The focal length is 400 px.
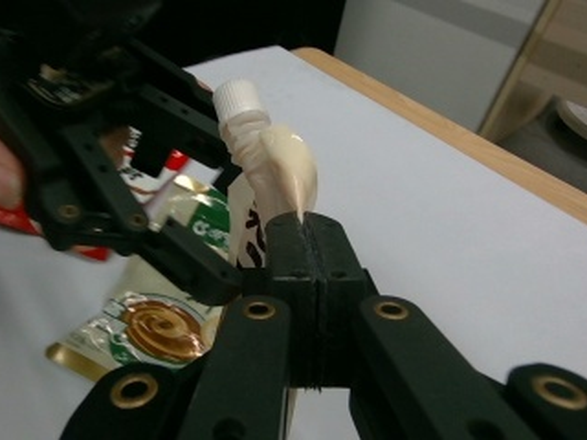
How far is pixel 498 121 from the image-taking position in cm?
150.0

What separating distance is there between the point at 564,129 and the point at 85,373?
207.9cm

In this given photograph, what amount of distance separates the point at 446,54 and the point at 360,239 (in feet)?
4.467

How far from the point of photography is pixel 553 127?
5.875ft

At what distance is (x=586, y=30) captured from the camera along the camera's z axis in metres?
1.188

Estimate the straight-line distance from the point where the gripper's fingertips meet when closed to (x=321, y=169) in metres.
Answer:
0.313

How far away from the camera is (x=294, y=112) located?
1.620ft

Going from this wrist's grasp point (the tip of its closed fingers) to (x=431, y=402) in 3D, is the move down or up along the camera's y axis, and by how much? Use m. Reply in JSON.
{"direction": "down", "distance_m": 0.017}

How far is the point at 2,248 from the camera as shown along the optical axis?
29.8 centimetres

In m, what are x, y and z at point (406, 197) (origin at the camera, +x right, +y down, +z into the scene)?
(0.111, -0.023, 0.404)

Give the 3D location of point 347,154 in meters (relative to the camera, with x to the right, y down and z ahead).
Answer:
(0.059, -0.072, 0.443)

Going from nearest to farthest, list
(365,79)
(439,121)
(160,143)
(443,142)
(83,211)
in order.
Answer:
1. (83,211)
2. (160,143)
3. (443,142)
4. (439,121)
5. (365,79)

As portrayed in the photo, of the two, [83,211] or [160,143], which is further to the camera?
[160,143]

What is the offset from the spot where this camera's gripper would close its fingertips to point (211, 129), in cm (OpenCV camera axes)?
(-3.8, -4.8, 6.9)

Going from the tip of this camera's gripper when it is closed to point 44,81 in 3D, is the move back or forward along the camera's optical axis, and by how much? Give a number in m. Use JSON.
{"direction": "forward", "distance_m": 0.029}

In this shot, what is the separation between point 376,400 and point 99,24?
156 mm

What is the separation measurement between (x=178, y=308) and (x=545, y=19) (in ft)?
4.747

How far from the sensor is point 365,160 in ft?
1.442

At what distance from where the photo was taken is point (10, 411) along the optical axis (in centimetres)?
22.0

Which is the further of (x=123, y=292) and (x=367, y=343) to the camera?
(x=123, y=292)

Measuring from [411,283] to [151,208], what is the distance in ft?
0.758

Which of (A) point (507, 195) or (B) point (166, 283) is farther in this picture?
(A) point (507, 195)

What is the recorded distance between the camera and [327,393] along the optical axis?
0.837ft

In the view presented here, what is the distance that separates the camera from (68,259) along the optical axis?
30.0cm

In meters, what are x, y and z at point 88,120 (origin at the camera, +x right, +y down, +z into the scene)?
(-0.084, -0.041, 0.157)

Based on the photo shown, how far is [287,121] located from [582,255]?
32.2 cm

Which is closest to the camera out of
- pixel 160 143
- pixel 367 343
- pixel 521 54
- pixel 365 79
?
pixel 367 343
